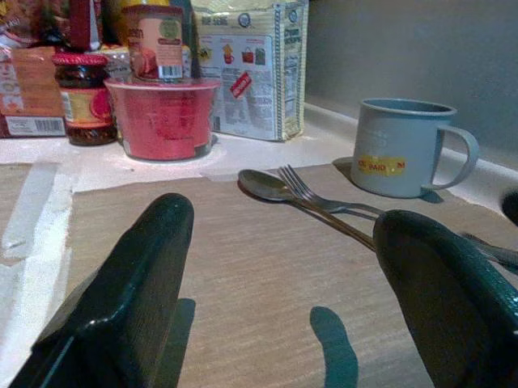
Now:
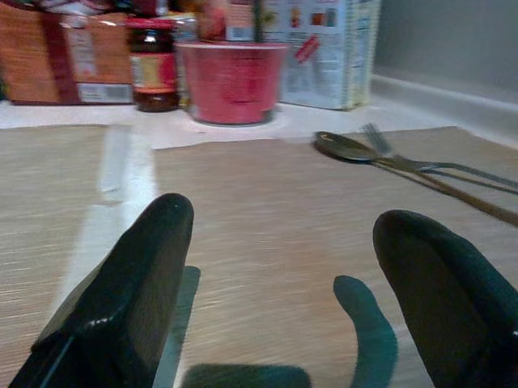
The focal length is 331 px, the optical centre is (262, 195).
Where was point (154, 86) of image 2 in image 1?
[86, 120]
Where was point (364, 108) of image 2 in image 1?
[300, 139]
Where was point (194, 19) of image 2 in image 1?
[128, 55]
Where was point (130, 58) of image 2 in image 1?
[61, 92]
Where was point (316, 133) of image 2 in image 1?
[240, 172]
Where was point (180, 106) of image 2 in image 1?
[117, 138]
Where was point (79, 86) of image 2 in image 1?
[7, 118]
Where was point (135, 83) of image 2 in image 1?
[66, 117]
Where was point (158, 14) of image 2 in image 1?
[92, 49]
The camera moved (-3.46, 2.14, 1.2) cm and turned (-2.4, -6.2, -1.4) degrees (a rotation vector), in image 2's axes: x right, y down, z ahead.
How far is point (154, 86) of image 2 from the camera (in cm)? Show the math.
In image 1: (86, 120)
Lens distortion: small
Without the rotation = (86, 120) rotated by (2.4, 6.2, 1.4) degrees = (130, 106)
Parallax in x = 130 − 154 = -24 px
Pixels from centre = 130 − 262 = -132 px
Depth = (focal length × move right − pixels from centre × move ahead) ÷ parallax = (331 × (-3.46) − (-132) × 1.2) ÷ (-24) = (-1145.26 − (-158.4)) ÷ (-24) = -986.86 ÷ (-24) = 41.1 cm
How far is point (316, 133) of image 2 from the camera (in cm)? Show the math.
In image 1: (240, 172)
Lens distortion: small
Without the rotation = (240, 172) rotated by (2.4, 6.2, 1.4) degrees = (277, 158)
Parallax in x = 277 − 316 = -39 px
Pixels from centre = 277 − 262 = 15 px
Depth = (focal length × move right − pixels from centre × move ahead) ÷ parallax = (331 × (-3.46) − 15 × 1.2) ÷ (-39) = (-1145.26 − 18) ÷ (-39) = -1163.26 ÷ (-39) = 29.8 cm
